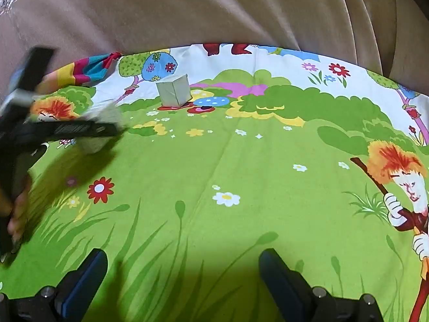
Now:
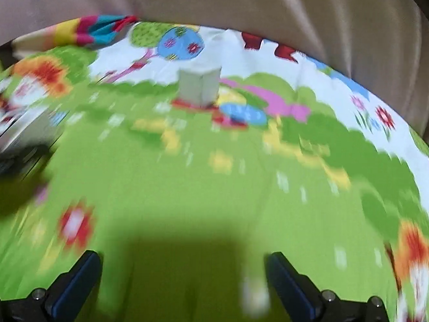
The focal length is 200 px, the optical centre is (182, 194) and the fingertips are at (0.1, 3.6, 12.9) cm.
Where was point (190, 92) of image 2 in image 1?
[168, 97]
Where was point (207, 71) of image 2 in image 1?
[176, 78]
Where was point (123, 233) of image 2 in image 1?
[132, 186]
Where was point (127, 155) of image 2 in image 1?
[130, 144]
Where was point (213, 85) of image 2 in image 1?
[185, 88]
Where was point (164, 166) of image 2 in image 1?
[156, 143]
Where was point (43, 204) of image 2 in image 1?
[75, 186]
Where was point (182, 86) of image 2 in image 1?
[162, 94]
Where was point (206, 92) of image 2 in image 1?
[180, 94]
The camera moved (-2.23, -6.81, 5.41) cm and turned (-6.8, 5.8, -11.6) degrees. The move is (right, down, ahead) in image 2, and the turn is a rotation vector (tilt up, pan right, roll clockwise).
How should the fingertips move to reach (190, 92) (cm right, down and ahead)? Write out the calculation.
Match in image 1: (168, 97)
Lens distortion: too large to triangulate
Depth ≈ 19.4 cm
Right of the camera ≈ 0.8 cm
Down from the camera ≈ -11.0 cm
Offset = (right, down, depth) - fingertips = (0.8, -11.0, 19.4) - (0.1, 3.6, 12.9) = (0.7, -14.6, 6.5) cm
Between the fingers? no
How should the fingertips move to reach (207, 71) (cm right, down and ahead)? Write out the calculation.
Match in image 1: (176, 78)
Lens distortion: too large to triangulate
Depth ≈ 17.6 cm
Right of the camera ≈ 2.5 cm
Down from the camera ≈ -12.6 cm
Offset = (right, down, depth) - fingertips = (2.5, -12.6, 17.6) - (0.1, 3.6, 12.9) = (2.4, -16.2, 4.7) cm
Between the fingers? no
